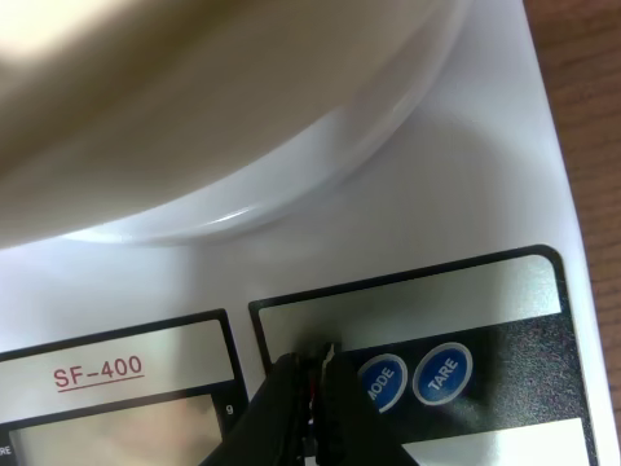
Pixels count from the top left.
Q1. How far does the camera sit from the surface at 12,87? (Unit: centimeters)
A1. 9.4

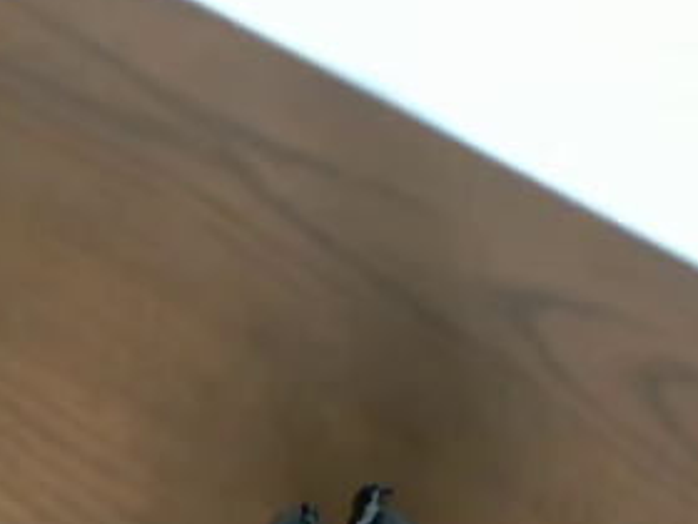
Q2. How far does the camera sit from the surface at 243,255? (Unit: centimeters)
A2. 44.5

